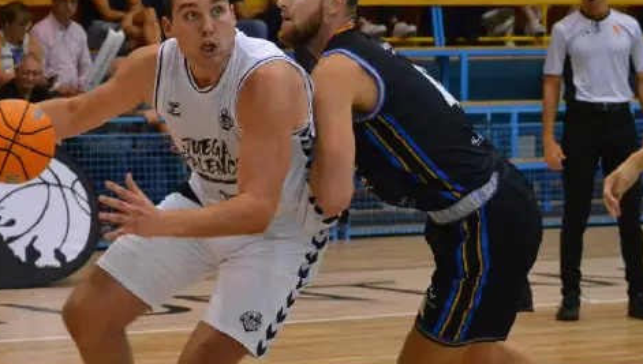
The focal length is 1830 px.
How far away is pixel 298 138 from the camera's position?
6.00 meters

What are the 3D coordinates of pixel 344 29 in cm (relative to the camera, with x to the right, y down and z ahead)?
(8, -50, 603)

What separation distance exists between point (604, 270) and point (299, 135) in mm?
8789

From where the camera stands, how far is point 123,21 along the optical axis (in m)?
15.6

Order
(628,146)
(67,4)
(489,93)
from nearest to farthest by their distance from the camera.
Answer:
1. (628,146)
2. (67,4)
3. (489,93)

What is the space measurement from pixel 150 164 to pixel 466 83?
3665mm

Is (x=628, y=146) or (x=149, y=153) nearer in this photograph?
(x=628, y=146)

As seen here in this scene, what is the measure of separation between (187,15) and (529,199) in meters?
1.36

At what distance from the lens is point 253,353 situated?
5.90m

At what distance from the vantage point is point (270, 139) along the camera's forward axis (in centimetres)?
566

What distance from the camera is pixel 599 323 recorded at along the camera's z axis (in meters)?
11.5

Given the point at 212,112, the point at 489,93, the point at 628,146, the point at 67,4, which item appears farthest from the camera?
the point at 489,93

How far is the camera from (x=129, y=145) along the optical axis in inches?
593

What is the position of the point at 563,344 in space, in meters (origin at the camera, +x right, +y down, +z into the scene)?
(1.39, 0.94, 10.53)

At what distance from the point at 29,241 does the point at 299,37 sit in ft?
24.2

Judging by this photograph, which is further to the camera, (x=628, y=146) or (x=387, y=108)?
(x=628, y=146)

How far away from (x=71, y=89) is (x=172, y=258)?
914cm

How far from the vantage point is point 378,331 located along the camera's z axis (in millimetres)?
11127

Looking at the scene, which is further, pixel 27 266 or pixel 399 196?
pixel 27 266

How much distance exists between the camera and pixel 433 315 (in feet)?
19.9

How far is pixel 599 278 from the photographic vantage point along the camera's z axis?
13.9 meters

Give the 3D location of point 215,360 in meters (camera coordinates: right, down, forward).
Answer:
(-0.34, 0.58, 5.90)

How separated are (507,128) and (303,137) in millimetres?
10911
